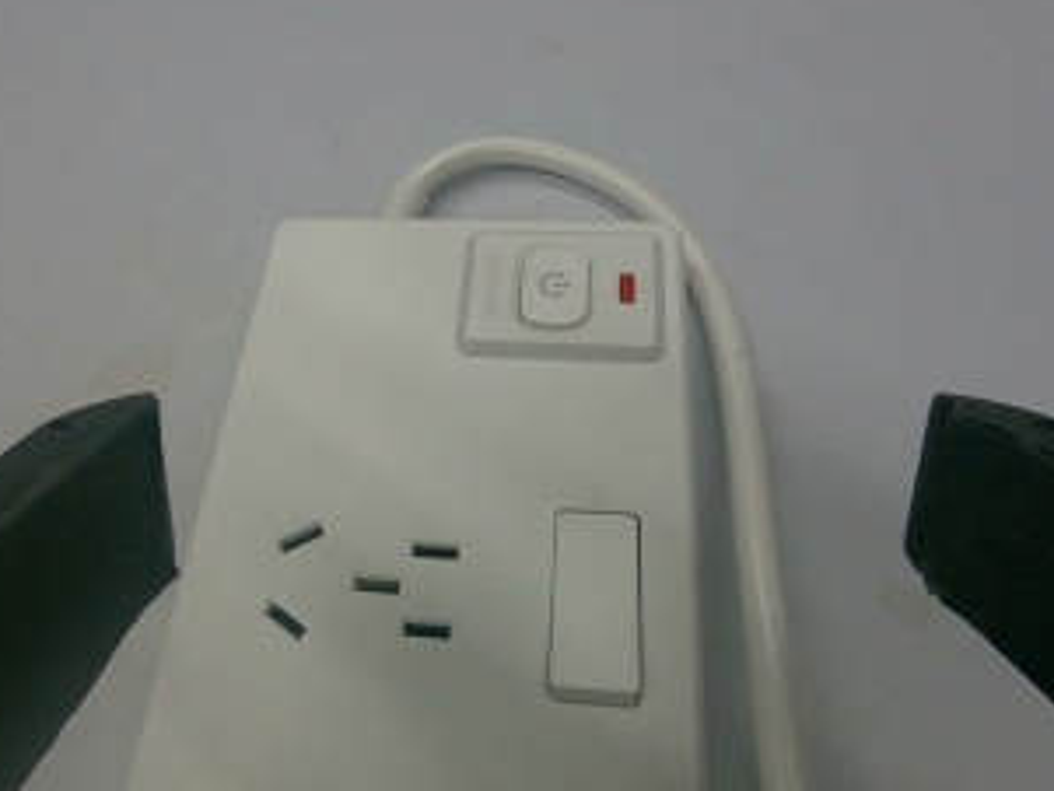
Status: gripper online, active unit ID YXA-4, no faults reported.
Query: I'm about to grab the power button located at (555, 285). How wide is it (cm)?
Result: 1.3 centimeters
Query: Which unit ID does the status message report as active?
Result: YXA-4
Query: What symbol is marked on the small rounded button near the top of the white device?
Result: A power symbol
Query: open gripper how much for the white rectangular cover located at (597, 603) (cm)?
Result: 1.3 centimeters
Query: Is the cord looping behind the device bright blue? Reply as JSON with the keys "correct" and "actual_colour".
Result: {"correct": false, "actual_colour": "white"}
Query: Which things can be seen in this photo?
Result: A white power strip with its cable, resting on a pale surface between two dark gripper fingers.
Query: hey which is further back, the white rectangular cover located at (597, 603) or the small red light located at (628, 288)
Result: the small red light
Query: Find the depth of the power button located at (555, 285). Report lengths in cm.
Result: 14.4 centimeters
